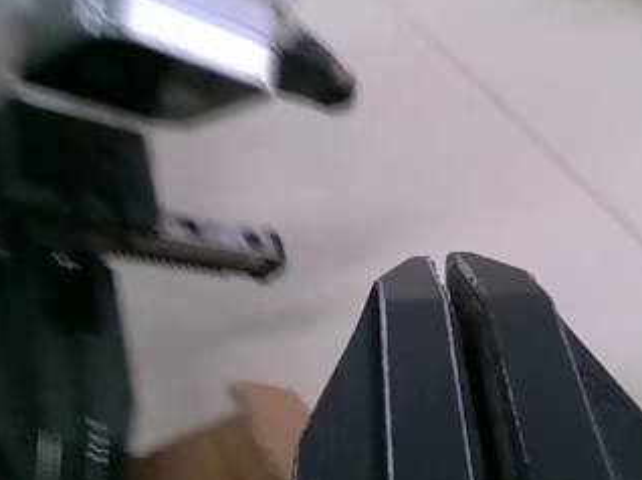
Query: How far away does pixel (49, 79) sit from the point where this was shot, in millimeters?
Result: I'd estimate 166 millimeters.
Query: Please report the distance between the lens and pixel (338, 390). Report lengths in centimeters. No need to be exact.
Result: I'd estimate 7 centimeters.
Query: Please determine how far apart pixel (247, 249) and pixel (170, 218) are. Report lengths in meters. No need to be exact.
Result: That's roughly 0.02 meters.
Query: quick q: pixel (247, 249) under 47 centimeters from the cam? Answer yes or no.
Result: yes
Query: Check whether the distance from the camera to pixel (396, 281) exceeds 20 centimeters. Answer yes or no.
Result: no
